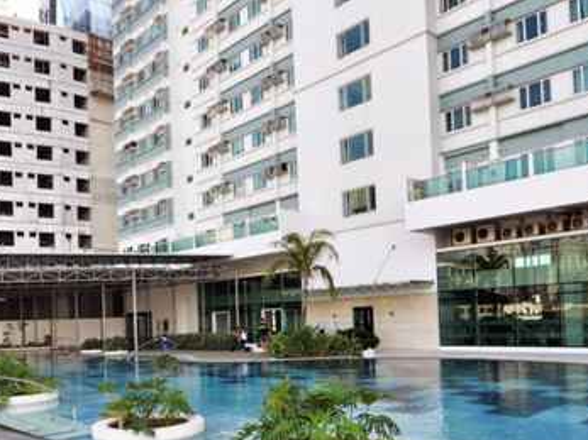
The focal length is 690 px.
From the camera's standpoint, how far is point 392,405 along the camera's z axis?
1464 cm

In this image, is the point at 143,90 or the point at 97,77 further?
the point at 97,77

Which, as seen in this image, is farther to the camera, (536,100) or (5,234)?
(5,234)

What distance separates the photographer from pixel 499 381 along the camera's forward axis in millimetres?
18517

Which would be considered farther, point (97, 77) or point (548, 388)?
point (97, 77)

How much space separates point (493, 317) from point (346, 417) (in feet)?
68.3

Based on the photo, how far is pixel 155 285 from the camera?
4517cm

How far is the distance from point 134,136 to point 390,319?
28.6 m

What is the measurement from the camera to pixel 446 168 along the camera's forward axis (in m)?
30.3

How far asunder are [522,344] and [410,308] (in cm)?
530

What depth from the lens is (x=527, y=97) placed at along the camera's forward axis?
2798cm

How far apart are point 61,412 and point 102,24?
2460 inches

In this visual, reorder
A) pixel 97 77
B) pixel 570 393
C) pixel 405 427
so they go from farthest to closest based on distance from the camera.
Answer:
pixel 97 77 → pixel 570 393 → pixel 405 427

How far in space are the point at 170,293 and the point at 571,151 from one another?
1207 inches

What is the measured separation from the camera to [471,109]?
29.3 m

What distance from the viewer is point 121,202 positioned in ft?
175

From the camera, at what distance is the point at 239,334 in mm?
34043

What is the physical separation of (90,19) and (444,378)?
59.9 meters

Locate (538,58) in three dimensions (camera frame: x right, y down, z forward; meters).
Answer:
(9.47, -6.29, 27.69)

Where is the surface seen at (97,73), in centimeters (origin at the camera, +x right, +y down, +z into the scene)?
(-1812, -1347, 6318)

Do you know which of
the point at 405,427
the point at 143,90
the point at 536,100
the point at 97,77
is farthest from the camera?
the point at 97,77

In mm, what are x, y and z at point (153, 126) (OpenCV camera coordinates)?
(-10291, -6846, 50256)

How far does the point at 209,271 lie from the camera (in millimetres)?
41463
